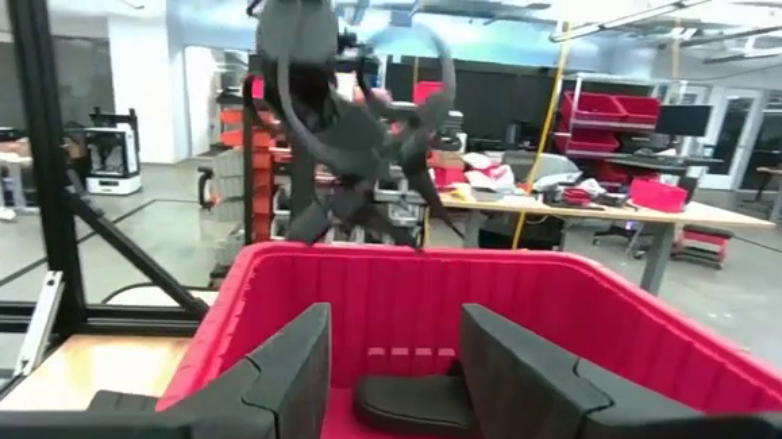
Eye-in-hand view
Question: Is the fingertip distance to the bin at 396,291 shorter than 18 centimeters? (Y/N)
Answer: N

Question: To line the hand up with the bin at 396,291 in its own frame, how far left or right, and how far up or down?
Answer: 4.4 centimeters right, 18.9 centimeters down

